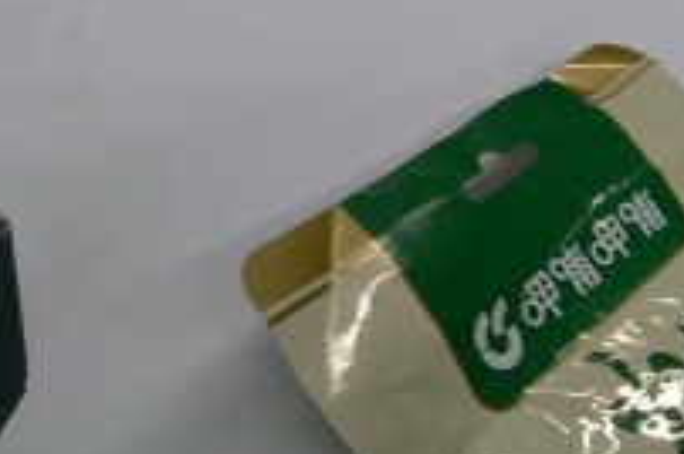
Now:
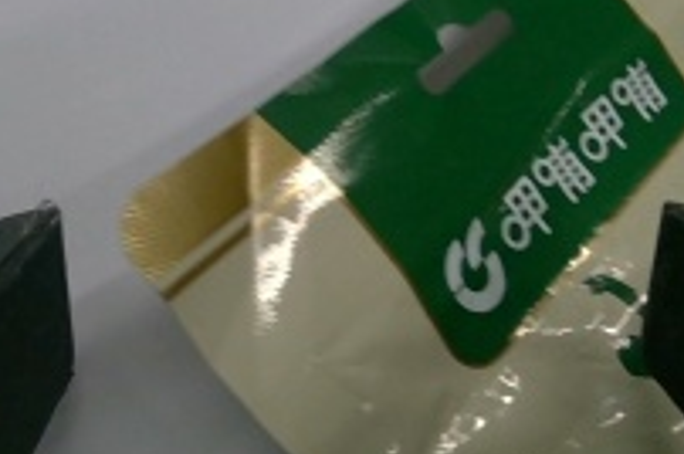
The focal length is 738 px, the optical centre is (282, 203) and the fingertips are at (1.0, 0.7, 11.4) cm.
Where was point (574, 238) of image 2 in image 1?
[581, 322]
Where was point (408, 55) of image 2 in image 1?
[455, 172]
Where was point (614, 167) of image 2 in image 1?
[618, 271]
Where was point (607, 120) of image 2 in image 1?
[614, 233]
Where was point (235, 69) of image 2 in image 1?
[323, 173]
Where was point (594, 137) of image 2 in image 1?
[603, 245]
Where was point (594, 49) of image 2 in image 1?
[605, 177]
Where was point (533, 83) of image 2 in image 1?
[554, 199]
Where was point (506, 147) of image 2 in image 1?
[528, 247]
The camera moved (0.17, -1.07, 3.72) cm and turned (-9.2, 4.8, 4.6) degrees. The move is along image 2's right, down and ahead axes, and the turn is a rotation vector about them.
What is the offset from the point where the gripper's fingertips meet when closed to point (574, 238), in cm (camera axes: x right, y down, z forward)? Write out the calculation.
Match in image 1: (581, 322)
Lens distortion: small
With the camera's turn undone = (581, 322) rotated by (9.2, -4.8, -4.6) degrees = (512, 180)
Shift in x = 512 - 574 = -62 px
Pixels from centre = 512 - 282 = 230 px
Depth = (focal length * move right - pixels from centre * move ahead) / shift = (738 * 0.17 - 230 * 3.72) / (-62) = (125.46 - 855.6) / (-62) = -730.14 / (-62) = 11.8 cm
Right of the camera = (x - centre x) * depth / focal length = (574 - 282) * 11.8 / 738 = 4.7 cm
Down from the camera = (y - centre y) * depth / focal length = (238 - 203) * 11.8 / 738 = 0.6 cm
Offset = (right, down, depth) - fingertips = (4.7, 0.6, 11.8) - (1.0, 0.7, 11.4) = (3.7, -0.1, 0.4) cm
Would the fingertips close on that exact spot? maybe
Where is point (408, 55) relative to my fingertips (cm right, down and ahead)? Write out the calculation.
Match in image 1: (455, 172)
Lens distortion: small
With the camera's turn undone = (455, 172) rotated by (9.2, -4.8, -4.6) degrees = (386, 41)
Shift in x = 386 - 408 = -22 px
Pixels from centre = 386 - 282 = 104 px
Depth = (focal length * move right - pixels from centre * move ahead) / shift = (738 * 0.17 - 104 * 3.72) / (-22) = (125.46 - 386.88) / (-22) = -261.42 / (-22) = 11.9 cm
Right of the camera = (x - centre x) * depth / focal length = (408 - 282) * 11.9 / 738 = 2.0 cm
Down from the camera = (y - centre y) * depth / focal length = (55 - 203) * 11.9 / 738 = -2.4 cm
Offset = (right, down, depth) - fingertips = (2.0, -2.4, 11.9) - (1.0, 0.7, 11.4) = (1.0, -3.1, 0.5) cm
Would the fingertips close on that exact spot? no
